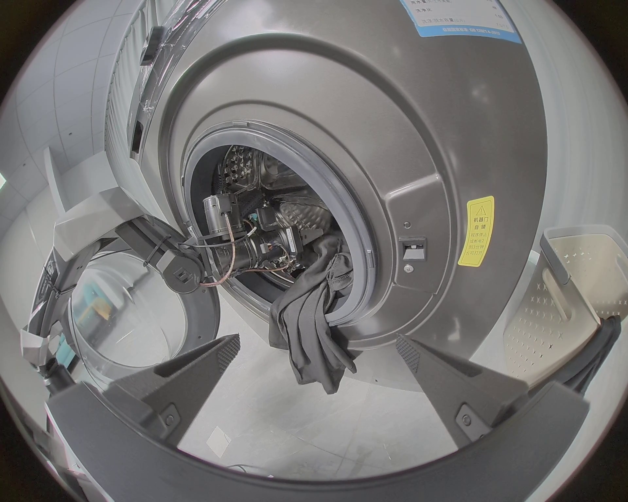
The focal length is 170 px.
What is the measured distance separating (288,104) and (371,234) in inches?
4.72

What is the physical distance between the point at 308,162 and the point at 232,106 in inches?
3.84

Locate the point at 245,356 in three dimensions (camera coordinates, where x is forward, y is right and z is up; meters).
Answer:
(0.532, -0.248, -0.382)

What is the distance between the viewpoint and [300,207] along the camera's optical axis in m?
0.524

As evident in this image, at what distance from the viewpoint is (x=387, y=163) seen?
99mm

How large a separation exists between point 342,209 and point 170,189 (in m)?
0.327

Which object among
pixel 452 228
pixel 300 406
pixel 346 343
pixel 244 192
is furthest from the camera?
pixel 244 192

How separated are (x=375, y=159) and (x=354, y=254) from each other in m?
0.082

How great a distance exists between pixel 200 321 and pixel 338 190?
0.408 m

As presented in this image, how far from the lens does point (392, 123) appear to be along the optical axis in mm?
81

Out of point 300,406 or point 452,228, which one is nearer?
point 452,228

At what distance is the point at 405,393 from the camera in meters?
0.313

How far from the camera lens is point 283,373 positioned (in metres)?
0.451

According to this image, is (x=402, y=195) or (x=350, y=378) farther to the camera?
(x=350, y=378)

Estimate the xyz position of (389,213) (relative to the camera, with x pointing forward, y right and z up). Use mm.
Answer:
(120, 56, 28)

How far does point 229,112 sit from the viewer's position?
121 millimetres

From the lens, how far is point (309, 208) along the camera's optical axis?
50.3cm

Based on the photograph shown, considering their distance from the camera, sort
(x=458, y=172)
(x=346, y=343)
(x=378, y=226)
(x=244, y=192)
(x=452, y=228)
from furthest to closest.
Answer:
(x=244, y=192), (x=346, y=343), (x=378, y=226), (x=452, y=228), (x=458, y=172)

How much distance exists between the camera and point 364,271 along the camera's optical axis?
157 mm

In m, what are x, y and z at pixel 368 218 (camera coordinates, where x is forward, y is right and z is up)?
(0.129, 0.043, 0.026)

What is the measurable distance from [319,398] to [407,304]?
40.0cm

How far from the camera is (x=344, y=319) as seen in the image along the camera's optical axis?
9.17 inches

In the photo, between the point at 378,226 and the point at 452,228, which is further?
the point at 378,226
